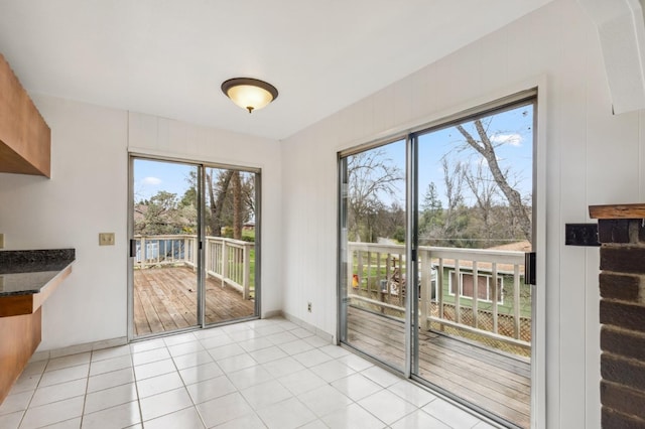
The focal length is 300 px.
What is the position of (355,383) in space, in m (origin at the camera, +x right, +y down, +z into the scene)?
(0.26, 1.36, 2.41)

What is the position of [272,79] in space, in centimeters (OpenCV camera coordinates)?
(-42, -113, 251)

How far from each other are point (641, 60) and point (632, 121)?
1.07 feet

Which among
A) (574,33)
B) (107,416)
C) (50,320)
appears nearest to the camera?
(574,33)

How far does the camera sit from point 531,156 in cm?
177

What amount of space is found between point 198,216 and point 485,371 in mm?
3305

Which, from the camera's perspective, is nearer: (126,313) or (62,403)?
(62,403)

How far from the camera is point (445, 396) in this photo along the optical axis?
219 centimetres

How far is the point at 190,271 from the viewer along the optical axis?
3639 mm

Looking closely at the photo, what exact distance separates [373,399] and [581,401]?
4.01 ft

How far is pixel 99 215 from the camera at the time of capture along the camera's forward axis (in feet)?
9.89

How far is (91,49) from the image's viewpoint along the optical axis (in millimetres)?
2090

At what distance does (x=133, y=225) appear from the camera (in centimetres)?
324

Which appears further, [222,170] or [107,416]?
[222,170]

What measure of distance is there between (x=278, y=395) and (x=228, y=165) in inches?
106

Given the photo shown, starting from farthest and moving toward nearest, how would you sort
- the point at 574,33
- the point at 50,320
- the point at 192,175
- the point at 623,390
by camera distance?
1. the point at 192,175
2. the point at 50,320
3. the point at 574,33
4. the point at 623,390

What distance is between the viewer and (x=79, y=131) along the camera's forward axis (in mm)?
2941

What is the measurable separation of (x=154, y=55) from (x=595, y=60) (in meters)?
2.68

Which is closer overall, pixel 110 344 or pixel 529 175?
pixel 529 175

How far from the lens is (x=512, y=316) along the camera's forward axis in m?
2.09

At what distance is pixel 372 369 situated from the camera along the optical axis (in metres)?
2.65

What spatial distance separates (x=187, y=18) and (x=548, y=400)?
2971mm

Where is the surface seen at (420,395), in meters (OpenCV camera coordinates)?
(0.73, 1.35, 2.23)
